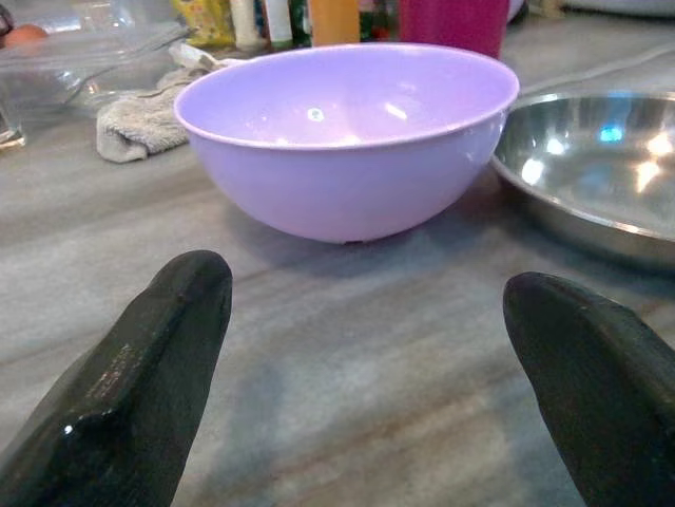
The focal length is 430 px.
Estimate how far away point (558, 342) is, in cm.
8.1
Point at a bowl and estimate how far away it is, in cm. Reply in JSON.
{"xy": [312, 124], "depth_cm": 23.6}
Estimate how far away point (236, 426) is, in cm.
12.1
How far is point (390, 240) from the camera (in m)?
0.186
